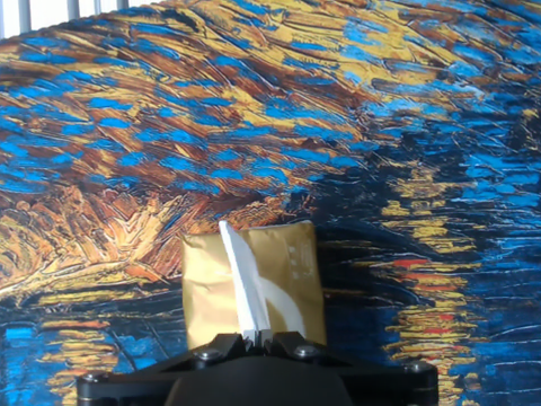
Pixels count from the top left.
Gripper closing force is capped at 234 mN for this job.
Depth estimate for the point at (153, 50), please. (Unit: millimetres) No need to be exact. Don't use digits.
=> Three hundred ninety-eight millimetres.
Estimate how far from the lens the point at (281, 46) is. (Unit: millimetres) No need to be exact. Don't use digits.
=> Three hundred ninety-seven millimetres.
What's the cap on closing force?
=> The closing force is capped at 234 mN.
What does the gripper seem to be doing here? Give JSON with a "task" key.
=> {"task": "pulling a tissue from a pack or grasping it"}
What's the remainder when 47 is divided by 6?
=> The remainder is 5.
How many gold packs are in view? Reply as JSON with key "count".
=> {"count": 1}
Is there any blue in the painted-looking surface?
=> Yes, there are lots of blue strokes across it.
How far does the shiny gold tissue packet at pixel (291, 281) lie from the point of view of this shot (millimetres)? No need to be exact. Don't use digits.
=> Three hundred seventeen millimetres.
